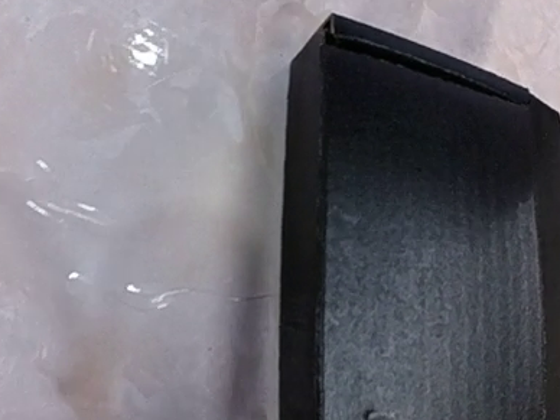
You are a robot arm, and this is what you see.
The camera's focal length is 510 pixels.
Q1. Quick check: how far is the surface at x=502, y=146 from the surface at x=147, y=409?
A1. 5 inches

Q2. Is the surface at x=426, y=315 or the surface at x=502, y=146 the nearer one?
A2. the surface at x=426, y=315

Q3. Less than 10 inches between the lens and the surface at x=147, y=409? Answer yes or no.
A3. yes

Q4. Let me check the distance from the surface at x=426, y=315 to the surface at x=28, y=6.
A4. 5 inches

